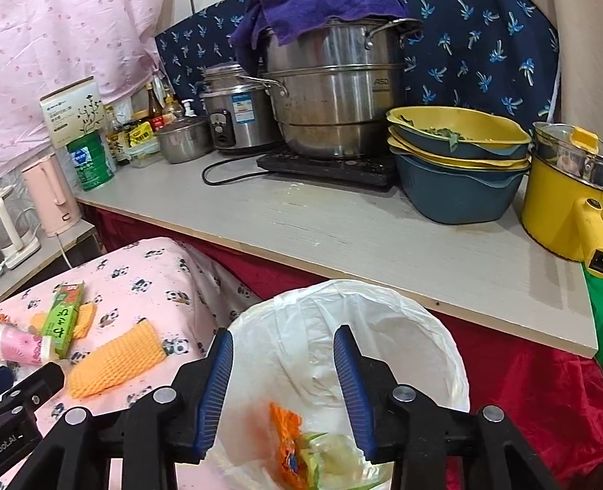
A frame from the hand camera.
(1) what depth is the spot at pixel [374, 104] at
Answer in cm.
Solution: Roughly 49.3 cm.
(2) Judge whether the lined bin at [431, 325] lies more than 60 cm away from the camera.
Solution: No.
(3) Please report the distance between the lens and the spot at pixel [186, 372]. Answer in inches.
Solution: Roughly 3.4 in.
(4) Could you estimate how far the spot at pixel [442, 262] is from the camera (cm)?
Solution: Roughly 35.5 cm.
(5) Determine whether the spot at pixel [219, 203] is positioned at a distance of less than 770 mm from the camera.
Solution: Yes.
